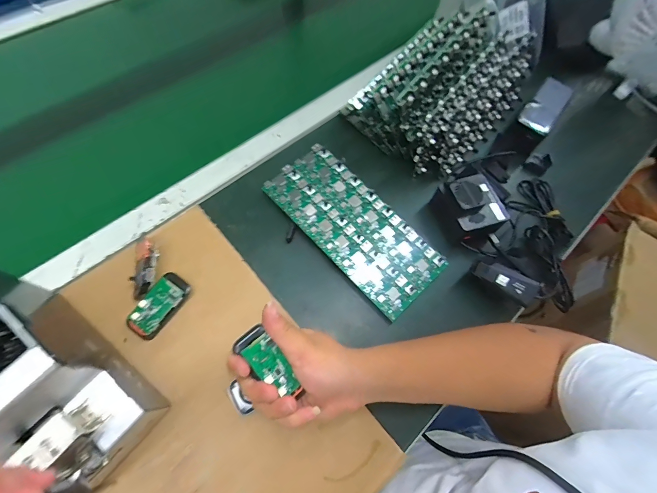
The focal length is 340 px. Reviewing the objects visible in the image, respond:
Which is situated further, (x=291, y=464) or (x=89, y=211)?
(x=89, y=211)

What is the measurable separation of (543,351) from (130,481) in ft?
1.417

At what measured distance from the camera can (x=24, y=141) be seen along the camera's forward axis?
1.878ft

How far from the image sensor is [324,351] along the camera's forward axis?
0.982 ft

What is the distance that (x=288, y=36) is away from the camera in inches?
35.66

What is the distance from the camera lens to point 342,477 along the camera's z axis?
13.72 inches

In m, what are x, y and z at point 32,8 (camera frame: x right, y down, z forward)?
(-0.507, -0.407, 0.578)

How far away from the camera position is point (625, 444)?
0.239 m

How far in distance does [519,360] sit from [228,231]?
36.6cm

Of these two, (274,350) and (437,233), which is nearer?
(274,350)

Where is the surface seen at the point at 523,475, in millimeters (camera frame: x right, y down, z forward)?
(145, 171, 252)

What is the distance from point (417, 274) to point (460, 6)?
0.499 meters

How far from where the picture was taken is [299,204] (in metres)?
0.461

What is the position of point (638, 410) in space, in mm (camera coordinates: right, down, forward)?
(232, 122, 252)

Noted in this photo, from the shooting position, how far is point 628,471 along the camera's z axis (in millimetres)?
218

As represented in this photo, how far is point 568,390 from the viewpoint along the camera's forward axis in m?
0.322

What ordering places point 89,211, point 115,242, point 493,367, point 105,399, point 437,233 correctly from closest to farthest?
point 105,399
point 493,367
point 115,242
point 437,233
point 89,211

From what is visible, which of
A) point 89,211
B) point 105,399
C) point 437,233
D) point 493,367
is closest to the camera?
point 105,399

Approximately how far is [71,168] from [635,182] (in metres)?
1.371

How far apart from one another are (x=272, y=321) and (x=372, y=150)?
34.8 centimetres

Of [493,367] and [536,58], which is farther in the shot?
[536,58]

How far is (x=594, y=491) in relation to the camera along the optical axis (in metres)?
0.212

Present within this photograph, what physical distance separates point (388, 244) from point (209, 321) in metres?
0.244
